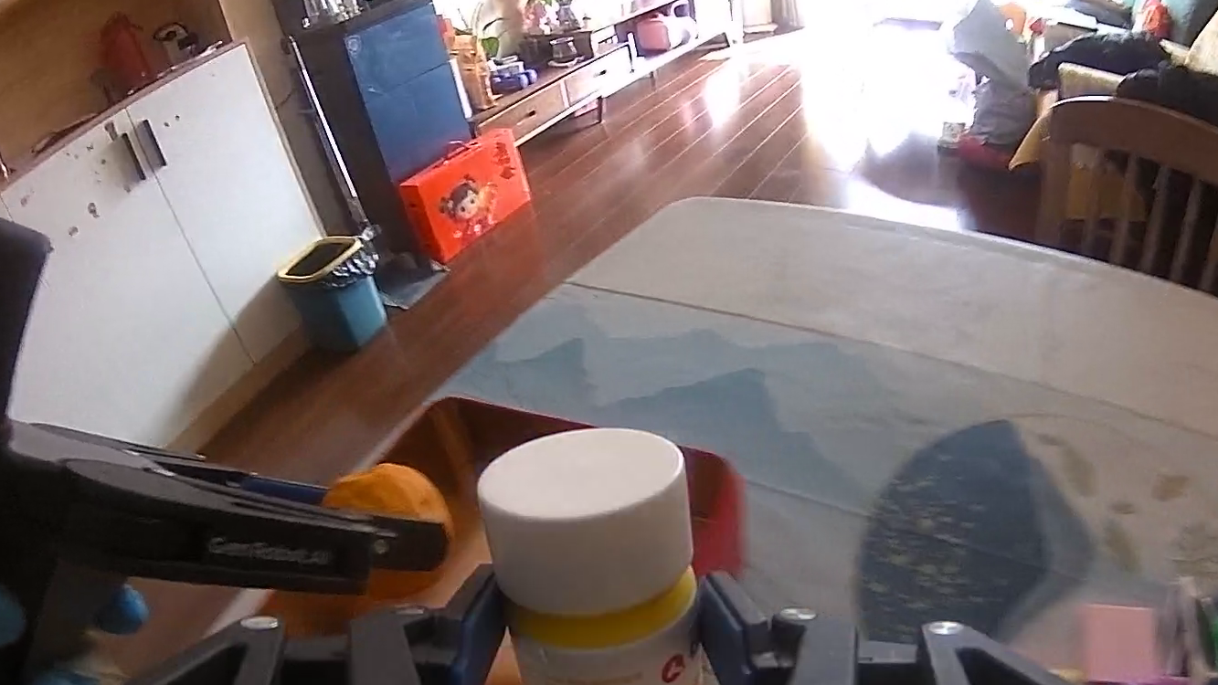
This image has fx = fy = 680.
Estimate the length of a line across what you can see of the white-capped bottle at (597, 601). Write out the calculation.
True size ≈ 3.4 cm
Opposite edges: (508, 610), (695, 593)
Size in the image = √((695 - 508)² + (610 - 593)²) = 188 px
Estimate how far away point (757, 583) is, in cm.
32.7
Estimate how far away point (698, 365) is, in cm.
45.6
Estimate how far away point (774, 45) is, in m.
3.909
